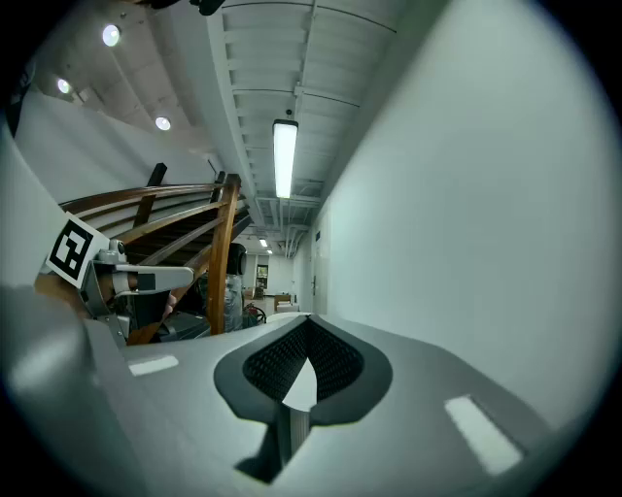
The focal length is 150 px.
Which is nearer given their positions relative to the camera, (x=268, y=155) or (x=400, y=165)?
(x=400, y=165)

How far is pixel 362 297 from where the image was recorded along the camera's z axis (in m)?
0.893

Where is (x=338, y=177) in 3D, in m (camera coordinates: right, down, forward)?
(0.321, -0.725, 1.476)

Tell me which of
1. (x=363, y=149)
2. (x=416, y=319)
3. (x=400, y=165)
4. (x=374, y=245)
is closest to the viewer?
(x=416, y=319)

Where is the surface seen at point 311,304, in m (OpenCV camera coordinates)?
(0.047, 1.057, 2.473)

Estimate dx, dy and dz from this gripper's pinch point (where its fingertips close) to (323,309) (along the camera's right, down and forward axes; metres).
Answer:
(0.186, 0.756, 1.628)

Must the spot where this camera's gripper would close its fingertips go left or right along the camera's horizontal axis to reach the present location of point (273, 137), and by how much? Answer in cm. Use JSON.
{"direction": "left", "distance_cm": 28.3}

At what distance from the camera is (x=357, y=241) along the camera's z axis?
1.032m

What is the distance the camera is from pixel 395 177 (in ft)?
2.093

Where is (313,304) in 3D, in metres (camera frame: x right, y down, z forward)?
(0.078, 1.005, 2.351)

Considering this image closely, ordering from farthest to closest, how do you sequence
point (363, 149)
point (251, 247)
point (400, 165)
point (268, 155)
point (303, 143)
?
1. point (251, 247)
2. point (268, 155)
3. point (303, 143)
4. point (363, 149)
5. point (400, 165)

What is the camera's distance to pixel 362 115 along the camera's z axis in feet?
3.025

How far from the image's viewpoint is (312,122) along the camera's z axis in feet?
3.887

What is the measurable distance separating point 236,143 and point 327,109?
927mm

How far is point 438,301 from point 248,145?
2.058 m

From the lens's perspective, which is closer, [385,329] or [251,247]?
[385,329]

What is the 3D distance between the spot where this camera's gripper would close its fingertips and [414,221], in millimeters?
627

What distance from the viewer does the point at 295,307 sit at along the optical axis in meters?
4.067

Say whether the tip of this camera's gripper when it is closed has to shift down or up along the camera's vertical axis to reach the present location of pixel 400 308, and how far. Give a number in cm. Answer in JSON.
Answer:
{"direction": "down", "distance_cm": 22.9}

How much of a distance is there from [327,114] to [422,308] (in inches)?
63.04

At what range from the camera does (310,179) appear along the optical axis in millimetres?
2077

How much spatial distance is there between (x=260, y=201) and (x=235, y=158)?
1305mm

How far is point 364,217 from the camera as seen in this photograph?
0.932m

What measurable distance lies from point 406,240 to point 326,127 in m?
1.352

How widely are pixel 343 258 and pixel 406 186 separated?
0.805 meters

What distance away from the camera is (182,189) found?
0.821 m

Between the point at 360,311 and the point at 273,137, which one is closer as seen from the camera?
the point at 360,311
